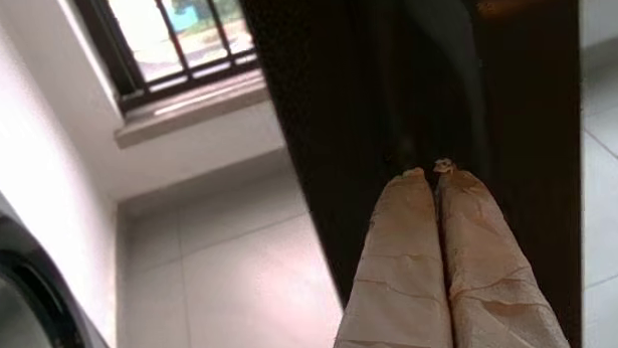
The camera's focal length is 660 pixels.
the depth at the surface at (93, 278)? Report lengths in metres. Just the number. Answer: 1.557
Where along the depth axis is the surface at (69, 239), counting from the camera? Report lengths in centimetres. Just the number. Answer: 151.4
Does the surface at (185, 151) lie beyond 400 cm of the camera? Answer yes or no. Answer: no
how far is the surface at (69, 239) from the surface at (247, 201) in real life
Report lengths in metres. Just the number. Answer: 0.557
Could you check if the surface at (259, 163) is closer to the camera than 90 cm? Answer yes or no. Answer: no
